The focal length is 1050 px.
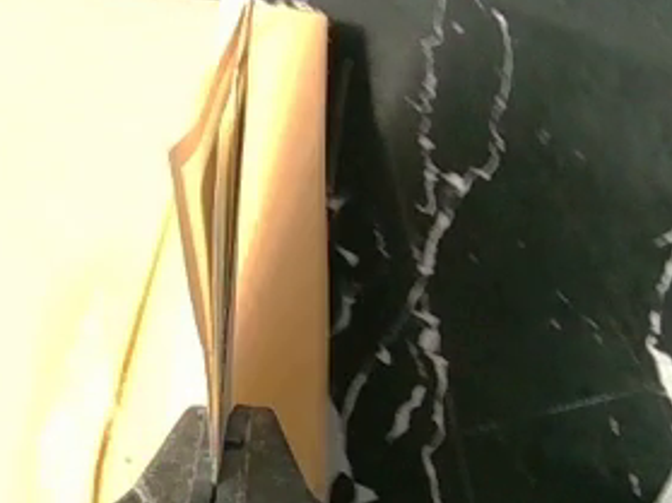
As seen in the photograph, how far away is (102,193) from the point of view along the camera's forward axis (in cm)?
24.6

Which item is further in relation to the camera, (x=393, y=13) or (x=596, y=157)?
(x=393, y=13)

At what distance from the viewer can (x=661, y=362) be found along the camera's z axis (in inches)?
6.33

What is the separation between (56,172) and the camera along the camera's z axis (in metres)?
0.257

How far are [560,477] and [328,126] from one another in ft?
0.263

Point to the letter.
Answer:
(232, 155)

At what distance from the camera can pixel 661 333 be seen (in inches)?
6.34

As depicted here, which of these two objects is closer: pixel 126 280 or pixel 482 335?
pixel 482 335

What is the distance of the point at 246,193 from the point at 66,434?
9.8cm

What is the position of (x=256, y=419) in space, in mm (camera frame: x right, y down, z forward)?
(-11, 22, 136)

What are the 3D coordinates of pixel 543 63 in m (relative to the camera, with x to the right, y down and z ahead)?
(0.034, -0.031, 0.177)

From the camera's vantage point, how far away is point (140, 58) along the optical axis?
240mm

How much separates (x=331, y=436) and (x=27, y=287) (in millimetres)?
103

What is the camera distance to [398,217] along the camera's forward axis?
193 millimetres

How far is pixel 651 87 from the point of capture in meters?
0.164

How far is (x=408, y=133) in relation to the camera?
193 millimetres
